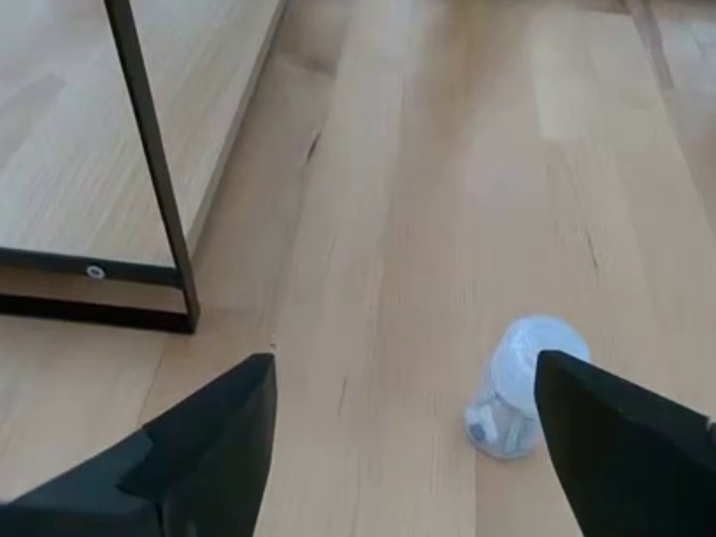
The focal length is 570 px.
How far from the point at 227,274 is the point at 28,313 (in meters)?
0.092

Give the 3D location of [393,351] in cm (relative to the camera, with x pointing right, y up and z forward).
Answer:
(1.7, -3.9, 26.4)

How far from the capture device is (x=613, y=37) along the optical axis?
18.44 inches

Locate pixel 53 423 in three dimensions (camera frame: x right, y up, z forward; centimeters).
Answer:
(-12.5, -6.4, 23.2)

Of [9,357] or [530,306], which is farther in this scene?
[530,306]

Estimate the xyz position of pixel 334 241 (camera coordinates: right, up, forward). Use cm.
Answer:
(-1.3, 1.4, 30.6)

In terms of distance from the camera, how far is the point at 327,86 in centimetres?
39.7

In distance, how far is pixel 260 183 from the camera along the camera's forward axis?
33.1 cm

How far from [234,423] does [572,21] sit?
50.4cm

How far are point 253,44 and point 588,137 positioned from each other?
0.738ft

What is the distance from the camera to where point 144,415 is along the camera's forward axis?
237 mm

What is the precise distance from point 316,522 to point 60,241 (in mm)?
153

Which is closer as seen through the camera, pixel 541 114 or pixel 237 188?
pixel 237 188

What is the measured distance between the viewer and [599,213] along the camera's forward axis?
1.092 ft

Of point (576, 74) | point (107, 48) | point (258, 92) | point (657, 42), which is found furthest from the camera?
point (657, 42)

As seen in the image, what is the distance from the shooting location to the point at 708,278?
306 millimetres

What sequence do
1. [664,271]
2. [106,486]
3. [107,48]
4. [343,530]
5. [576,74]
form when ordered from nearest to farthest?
[106,486]
[343,530]
[664,271]
[107,48]
[576,74]

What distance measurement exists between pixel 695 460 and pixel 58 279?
0.282 meters

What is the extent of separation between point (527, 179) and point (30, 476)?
11.67 inches

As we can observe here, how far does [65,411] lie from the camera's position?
0.236m

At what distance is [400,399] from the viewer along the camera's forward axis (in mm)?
249

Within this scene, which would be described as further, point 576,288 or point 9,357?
point 576,288

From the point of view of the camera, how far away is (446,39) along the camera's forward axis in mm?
447
